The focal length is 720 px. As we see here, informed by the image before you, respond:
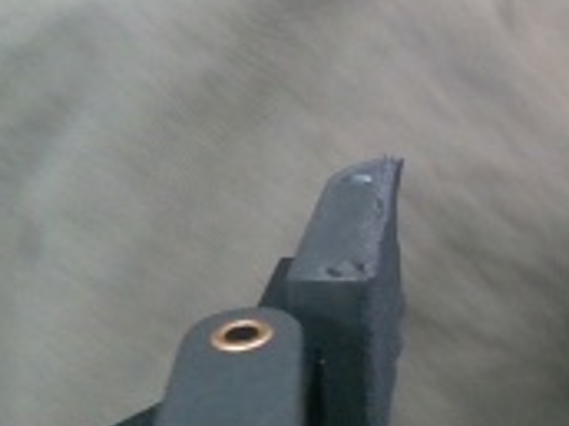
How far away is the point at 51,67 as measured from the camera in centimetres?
17.6

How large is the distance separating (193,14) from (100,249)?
0.191 ft

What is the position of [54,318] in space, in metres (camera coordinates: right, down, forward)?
(-0.041, 0.019, 0.147)

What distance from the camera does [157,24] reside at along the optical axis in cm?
17.3

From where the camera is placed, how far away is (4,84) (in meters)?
0.177

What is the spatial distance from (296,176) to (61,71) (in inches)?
2.62

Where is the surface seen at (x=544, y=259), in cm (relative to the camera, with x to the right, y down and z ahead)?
(4.2, 0.8, 11.1)

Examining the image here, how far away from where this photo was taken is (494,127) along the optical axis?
13.1 centimetres

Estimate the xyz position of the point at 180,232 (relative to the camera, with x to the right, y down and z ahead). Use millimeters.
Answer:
(-19, 4, 146)

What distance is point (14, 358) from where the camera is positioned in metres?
0.147

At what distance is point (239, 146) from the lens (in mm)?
149

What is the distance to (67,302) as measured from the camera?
145 millimetres

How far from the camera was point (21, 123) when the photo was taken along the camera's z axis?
6.77 inches

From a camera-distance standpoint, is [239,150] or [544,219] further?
[239,150]

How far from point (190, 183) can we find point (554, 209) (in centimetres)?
7.1

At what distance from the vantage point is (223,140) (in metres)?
0.150

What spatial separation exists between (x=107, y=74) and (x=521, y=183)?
0.096 metres

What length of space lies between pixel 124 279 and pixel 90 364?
0.82 inches
